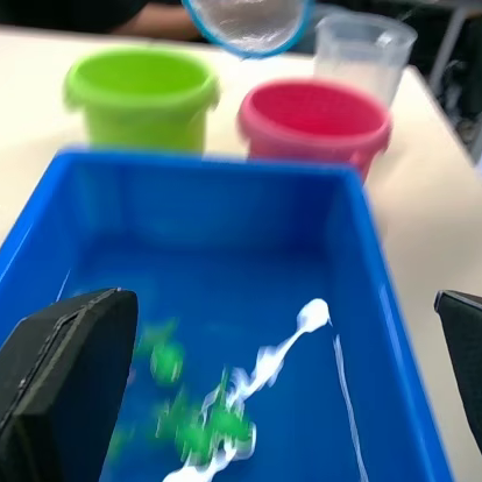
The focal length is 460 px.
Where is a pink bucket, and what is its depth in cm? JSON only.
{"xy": [352, 117], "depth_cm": 36.0}
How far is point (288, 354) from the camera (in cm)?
25.0
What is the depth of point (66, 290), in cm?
26.5
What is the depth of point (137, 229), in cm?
29.3
